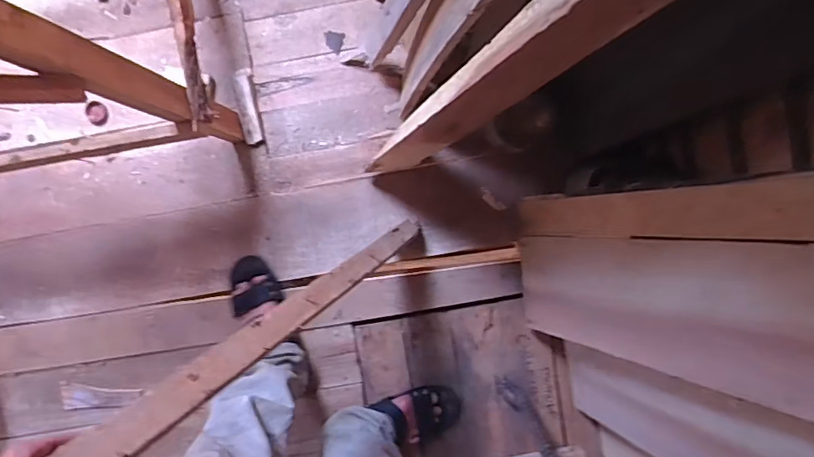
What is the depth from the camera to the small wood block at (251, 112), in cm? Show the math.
Edge pixels: (240, 69), (256, 147)
Physical span across the line of sight ≈ 15.5 cm
Span in pixels = sqrt((256 - 240)^2 + (147 - 69)^2) = 80 px
Focal length ≈ 530 px
Distance = focal length * physical span / span in pixels = 530 * 15.5 / 80 = 102.7 cm
